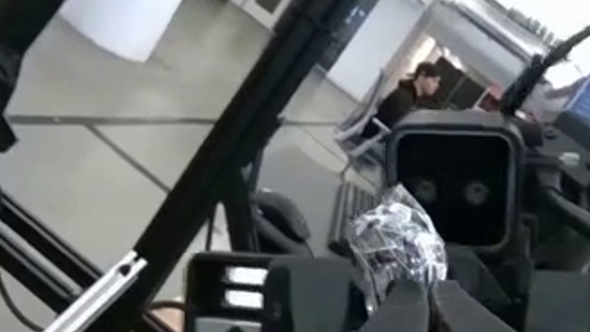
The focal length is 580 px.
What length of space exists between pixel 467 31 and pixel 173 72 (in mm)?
2417

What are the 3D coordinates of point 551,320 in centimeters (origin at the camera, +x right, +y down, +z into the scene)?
(7.1, 4.3, 15.2)

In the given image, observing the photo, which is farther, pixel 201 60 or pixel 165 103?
pixel 201 60

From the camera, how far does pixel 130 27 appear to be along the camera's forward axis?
4255 mm

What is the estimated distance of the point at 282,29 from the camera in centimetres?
51.1

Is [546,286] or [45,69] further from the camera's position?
[45,69]

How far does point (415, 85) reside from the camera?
179.72 inches

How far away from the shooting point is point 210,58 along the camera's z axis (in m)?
5.358

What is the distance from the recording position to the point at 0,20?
2.127ft

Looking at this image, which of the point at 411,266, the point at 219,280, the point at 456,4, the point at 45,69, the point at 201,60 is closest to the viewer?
the point at 411,266

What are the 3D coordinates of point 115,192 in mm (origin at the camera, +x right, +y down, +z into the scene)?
(-785, 125, 2719)

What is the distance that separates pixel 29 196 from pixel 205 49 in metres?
3.241

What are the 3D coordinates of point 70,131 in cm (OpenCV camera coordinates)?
(-106.8, -15.8, 299.9)

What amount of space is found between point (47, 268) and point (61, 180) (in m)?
2.037

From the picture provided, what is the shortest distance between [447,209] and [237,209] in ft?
1.156

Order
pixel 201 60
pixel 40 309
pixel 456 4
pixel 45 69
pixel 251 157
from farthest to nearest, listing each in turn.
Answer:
pixel 201 60, pixel 456 4, pixel 45 69, pixel 40 309, pixel 251 157

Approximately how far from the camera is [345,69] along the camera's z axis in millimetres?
5097

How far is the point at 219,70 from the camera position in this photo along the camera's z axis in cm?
530.7

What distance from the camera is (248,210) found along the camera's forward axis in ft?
1.762

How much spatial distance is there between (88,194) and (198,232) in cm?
216.7

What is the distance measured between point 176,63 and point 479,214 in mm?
5237

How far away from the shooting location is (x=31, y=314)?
0.588m
